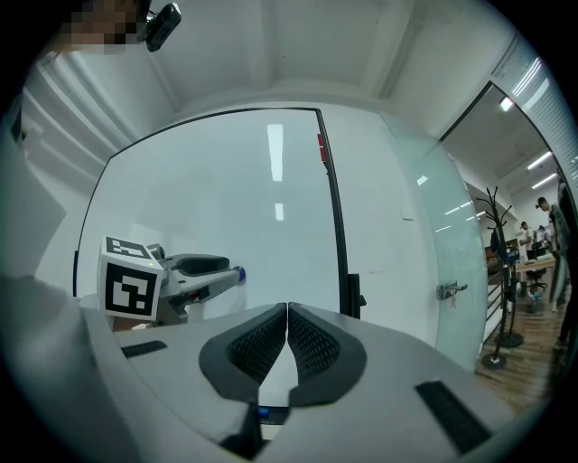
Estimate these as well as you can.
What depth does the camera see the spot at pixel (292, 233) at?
around 282 millimetres
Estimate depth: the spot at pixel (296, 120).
around 386 millimetres
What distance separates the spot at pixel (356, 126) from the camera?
around 847 millimetres
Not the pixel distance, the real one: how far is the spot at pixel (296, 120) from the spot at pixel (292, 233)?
around 396 millimetres
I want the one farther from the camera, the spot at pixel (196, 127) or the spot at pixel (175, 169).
the spot at pixel (196, 127)
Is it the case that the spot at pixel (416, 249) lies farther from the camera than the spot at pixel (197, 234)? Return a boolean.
true
